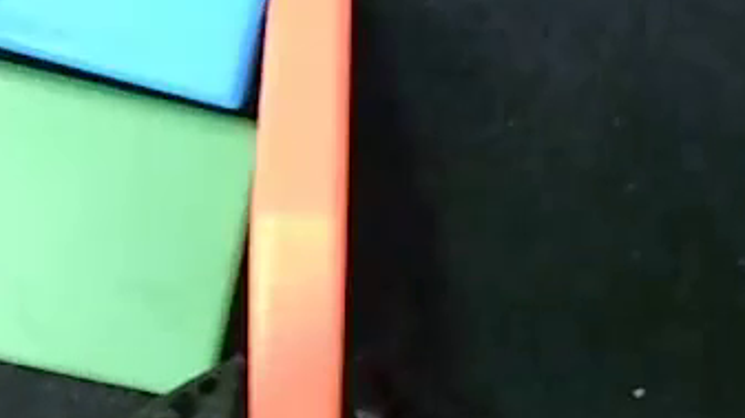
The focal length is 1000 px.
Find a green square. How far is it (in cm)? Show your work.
Location: (100, 200)
Edge pixels: (57, 370), (119, 89)
Size in pixels = √((119 − 57)² + (370 − 89)²) = 288 px
Real size ≈ 3.8 cm
Depth = focal length × real size ÷ size in pixels = 1000 × 3.8 ÷ 288 = 13.2 cm
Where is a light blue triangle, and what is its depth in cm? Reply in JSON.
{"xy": [149, 1], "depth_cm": 11.6}
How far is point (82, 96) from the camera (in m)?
0.121
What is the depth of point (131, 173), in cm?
12.4
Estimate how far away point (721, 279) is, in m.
0.133
